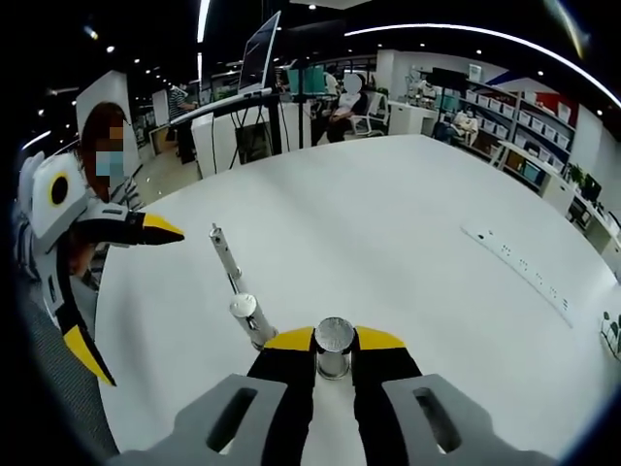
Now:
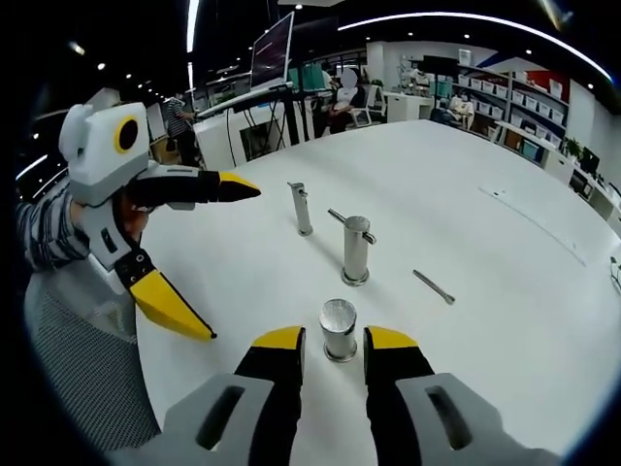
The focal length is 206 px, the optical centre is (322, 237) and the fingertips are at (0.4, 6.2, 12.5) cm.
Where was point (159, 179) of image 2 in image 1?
[94, 221]
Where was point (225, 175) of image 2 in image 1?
[151, 217]
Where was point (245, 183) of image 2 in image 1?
[166, 227]
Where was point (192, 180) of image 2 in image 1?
[120, 223]
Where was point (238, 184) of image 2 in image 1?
[159, 230]
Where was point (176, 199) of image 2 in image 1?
[109, 240]
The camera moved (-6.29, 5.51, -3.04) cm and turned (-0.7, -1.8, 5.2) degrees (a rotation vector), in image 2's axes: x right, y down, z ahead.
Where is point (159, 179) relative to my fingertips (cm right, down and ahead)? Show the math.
Same point in image 1: (94, 221)
Lens distortion: too large to triangulate
Depth by eye: about 13.9 cm
Right of the camera: about -15.0 cm
Down from the camera: about -5.4 cm
From the fingertips = (right, down, depth) - fingertips = (-15.0, -5.4, 13.9) - (0.4, 6.2, 12.5) = (-15.4, -11.6, 1.4) cm
Between the fingers? no
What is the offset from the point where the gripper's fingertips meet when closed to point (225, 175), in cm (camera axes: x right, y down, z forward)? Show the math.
Same point in image 1: (151, 217)
Lens distortion: too large to triangulate
Depth by eye: about 18.6 cm
Right of the camera: about -9.9 cm
Down from the camera: about -6.3 cm
From the fingertips = (right, down, depth) - fingertips = (-9.9, -6.3, 18.6) - (0.4, 6.2, 12.5) = (-10.3, -12.5, 6.1) cm
Between the fingers? no
